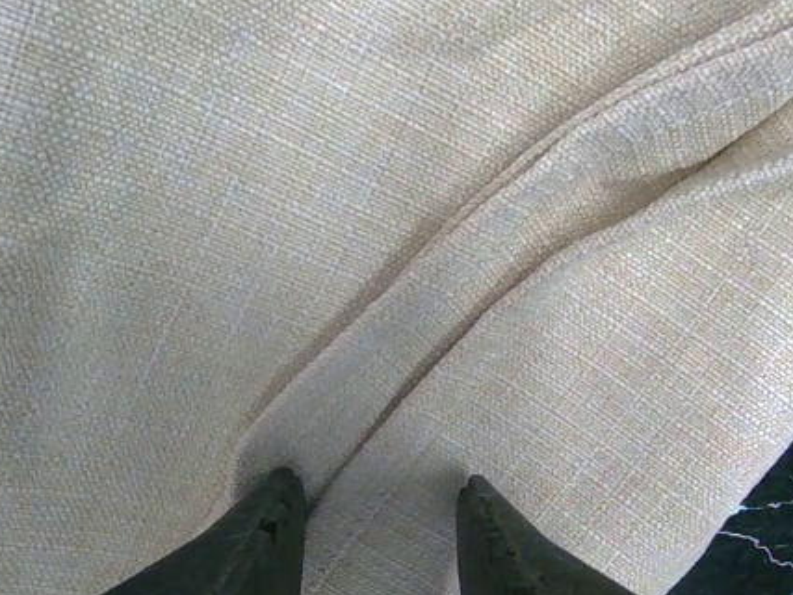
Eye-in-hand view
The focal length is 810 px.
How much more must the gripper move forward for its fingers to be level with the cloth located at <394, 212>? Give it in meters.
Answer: 0.023
